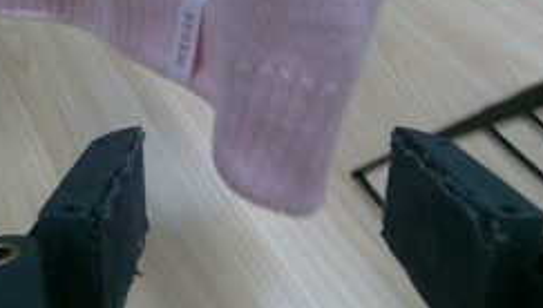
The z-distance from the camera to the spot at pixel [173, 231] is 0.25 metres.
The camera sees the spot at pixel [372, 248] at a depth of 0.26 metres.
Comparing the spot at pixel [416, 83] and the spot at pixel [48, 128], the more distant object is the spot at pixel [416, 83].
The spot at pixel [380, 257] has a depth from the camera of 0.26 metres.
